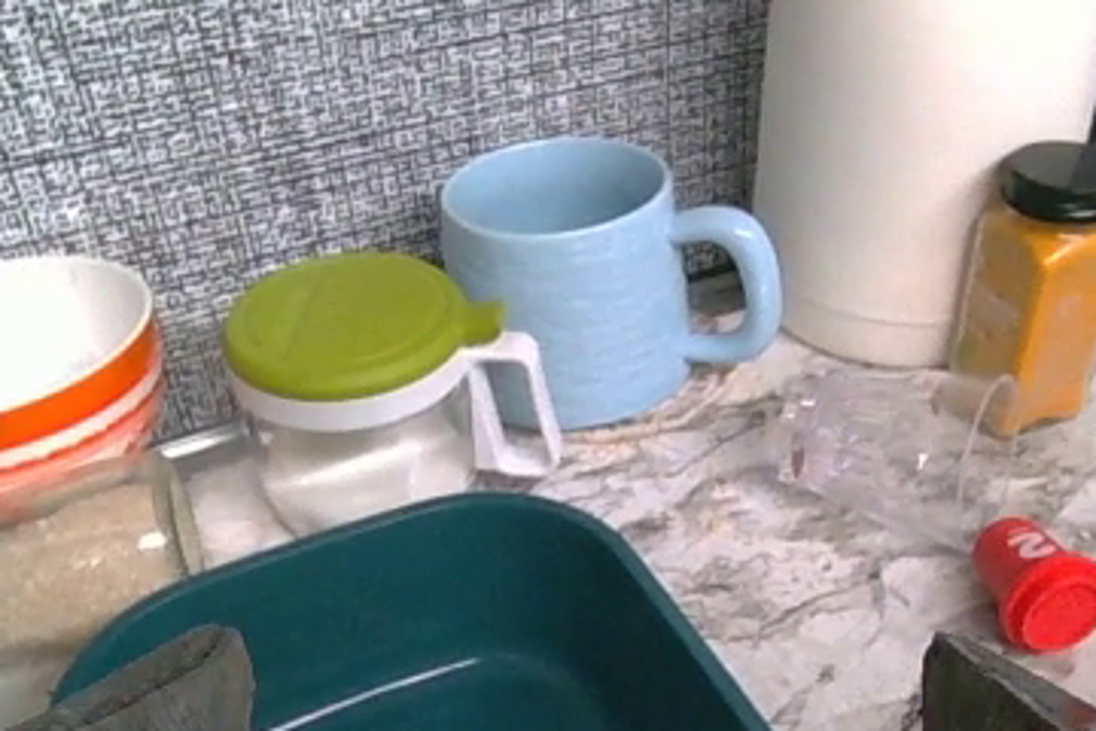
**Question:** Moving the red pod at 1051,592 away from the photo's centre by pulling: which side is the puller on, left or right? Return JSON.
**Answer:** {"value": "right"}

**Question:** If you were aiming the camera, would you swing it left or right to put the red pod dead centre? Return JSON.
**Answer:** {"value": "right"}

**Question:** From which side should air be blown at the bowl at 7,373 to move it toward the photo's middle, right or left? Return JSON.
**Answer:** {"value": "left"}

